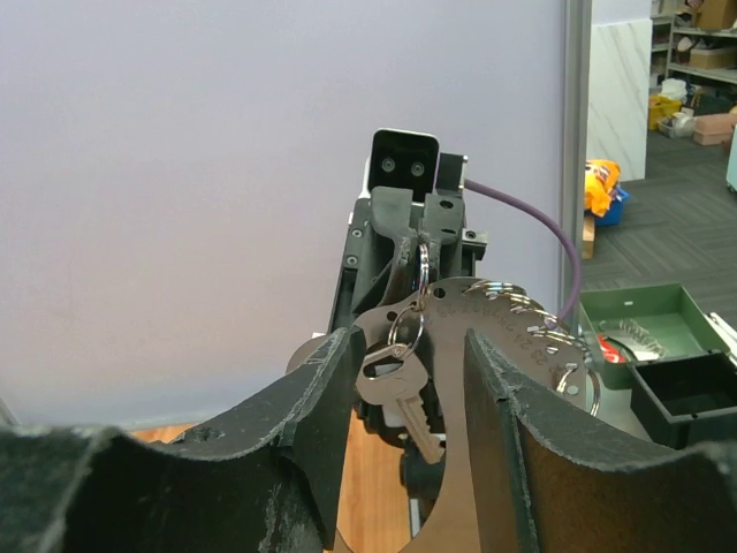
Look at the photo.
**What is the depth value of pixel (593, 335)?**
0.798 meters

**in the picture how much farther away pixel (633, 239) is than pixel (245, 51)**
2.216 meters

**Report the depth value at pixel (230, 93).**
0.684 meters

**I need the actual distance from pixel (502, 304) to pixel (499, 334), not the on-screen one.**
0.010 meters

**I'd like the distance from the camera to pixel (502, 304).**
0.163 meters

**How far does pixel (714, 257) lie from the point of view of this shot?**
2.549 meters

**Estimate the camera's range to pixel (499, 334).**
0.165 meters

